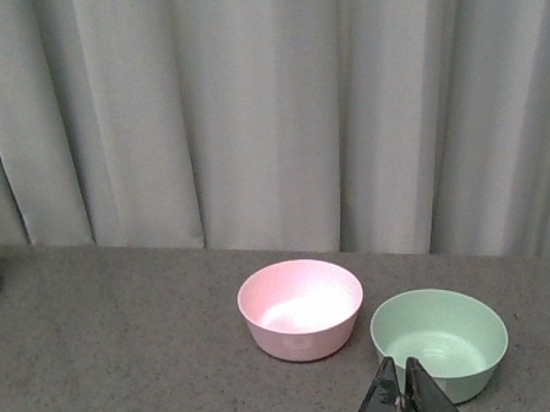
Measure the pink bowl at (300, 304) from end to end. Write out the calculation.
Actual span ≈ 11.3 cm
Endpoints: (240, 310), (357, 310)
Apparent span = 357 - 240 = 117 px
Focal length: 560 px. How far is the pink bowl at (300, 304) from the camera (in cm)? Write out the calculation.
Depth = focal length × actual span / apparent span = 560 × 11.3 / 117 = 54.1 cm
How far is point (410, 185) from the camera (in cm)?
64.3
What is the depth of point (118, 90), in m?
0.59
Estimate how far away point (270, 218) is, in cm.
68.0
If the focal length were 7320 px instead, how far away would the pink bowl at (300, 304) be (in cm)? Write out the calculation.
Depth = focal length × actual span / apparent span = 7320 × 11.3 / 117 = 707.0 cm
